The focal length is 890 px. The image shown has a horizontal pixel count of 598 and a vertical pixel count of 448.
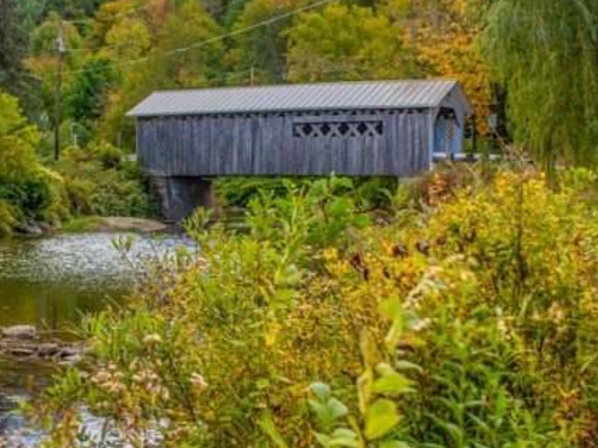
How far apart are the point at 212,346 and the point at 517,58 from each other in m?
15.3

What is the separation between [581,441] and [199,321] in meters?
1.56

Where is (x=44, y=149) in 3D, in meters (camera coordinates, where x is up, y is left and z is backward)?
(3.73, 12.66, -43.03)

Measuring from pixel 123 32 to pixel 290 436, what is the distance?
58.7 metres

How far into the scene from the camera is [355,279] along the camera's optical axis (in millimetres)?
3246

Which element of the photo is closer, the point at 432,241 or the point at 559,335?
the point at 559,335

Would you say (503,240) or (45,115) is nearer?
(503,240)

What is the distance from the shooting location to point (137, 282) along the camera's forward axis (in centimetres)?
499

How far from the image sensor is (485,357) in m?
2.37

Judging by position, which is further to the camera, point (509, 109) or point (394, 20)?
point (394, 20)

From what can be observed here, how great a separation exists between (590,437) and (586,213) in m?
1.42

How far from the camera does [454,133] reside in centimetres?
2927

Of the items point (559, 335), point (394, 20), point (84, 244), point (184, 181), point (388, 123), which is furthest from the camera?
point (394, 20)

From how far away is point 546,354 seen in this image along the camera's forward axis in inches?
98.0

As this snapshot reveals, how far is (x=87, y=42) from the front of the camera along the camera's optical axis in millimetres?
64301

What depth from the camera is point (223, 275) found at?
3582 millimetres

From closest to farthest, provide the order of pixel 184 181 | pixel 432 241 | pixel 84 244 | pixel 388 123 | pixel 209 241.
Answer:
pixel 432 241
pixel 209 241
pixel 84 244
pixel 388 123
pixel 184 181

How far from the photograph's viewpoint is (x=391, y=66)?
3839 centimetres

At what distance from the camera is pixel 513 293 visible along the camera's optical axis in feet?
8.71

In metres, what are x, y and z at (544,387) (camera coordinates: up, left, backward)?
(-0.40, -0.59, -2.34)

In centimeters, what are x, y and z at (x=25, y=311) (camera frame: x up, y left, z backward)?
(-135, 417, -1326)

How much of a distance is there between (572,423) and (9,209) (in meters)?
25.9

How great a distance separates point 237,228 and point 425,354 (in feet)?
9.85
